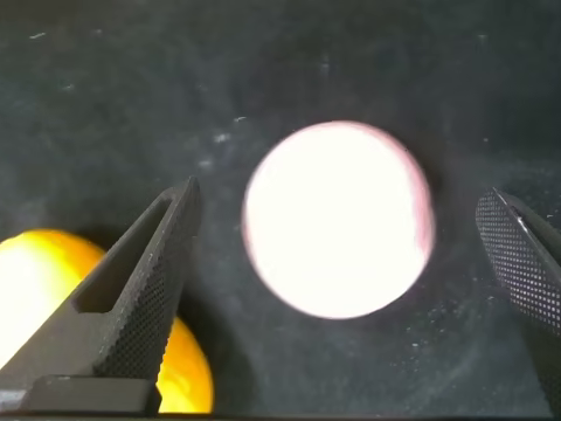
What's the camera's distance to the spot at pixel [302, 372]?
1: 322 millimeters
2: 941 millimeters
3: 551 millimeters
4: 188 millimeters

4: 188 millimeters

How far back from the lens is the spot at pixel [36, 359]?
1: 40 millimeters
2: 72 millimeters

2: 72 millimeters

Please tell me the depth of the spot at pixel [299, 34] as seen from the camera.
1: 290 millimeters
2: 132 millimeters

2: 132 millimeters

